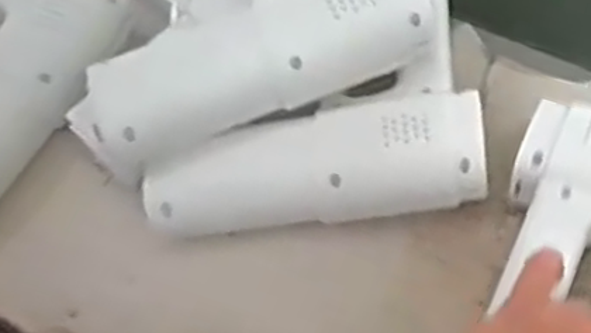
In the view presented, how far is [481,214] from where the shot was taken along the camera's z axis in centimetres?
56.3

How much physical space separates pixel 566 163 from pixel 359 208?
4.88 inches

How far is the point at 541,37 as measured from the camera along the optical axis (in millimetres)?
768

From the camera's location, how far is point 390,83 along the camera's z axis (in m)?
0.576

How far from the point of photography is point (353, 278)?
556 millimetres

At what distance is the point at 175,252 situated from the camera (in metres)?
0.571

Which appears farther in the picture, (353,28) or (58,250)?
(58,250)

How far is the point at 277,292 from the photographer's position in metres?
0.555

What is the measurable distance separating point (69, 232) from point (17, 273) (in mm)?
40

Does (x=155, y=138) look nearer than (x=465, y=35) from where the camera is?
Yes

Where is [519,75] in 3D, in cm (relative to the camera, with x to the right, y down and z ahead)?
(15.7, -6.4, 60.8)

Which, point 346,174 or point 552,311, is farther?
point 346,174

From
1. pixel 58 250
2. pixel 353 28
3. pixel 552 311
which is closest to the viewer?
pixel 552 311

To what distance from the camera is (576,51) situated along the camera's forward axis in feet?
2.558

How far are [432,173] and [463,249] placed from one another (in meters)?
0.063

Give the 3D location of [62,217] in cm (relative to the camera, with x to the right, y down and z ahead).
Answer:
(-15.2, 3.2, 59.8)

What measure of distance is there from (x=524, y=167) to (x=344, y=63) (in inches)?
4.86

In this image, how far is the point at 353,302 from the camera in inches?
21.65

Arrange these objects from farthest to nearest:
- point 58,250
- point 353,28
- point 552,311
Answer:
point 58,250 → point 353,28 → point 552,311

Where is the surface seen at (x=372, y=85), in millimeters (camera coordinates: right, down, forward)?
(50, -53, 575)

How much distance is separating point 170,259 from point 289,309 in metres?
0.082

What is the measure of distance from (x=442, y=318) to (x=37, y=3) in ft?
1.184

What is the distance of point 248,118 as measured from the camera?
0.538 metres
